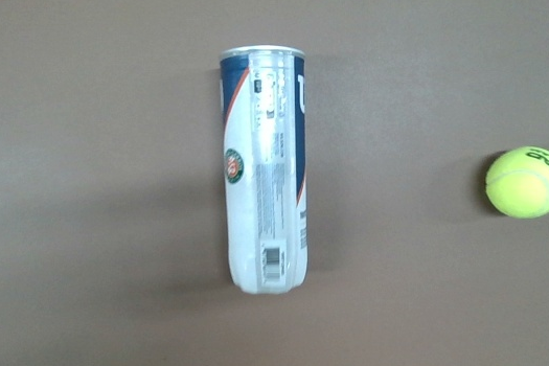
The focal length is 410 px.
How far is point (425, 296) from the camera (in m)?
0.443
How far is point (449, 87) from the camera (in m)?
0.394
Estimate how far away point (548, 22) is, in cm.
38.1
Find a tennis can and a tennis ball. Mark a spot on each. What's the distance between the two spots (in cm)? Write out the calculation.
Tennis can: at (265, 168), depth ≈ 34.3 cm
Tennis ball: at (526, 181), depth ≈ 35.9 cm
Difference in the image plane ≈ 23.3 cm
Depth difference = 35.9 − 34.3 = 1.6 cm
Distance = √(difference in the image plane² + depth difference²) = √(23.3² + 1.6²) = 23.4 cm
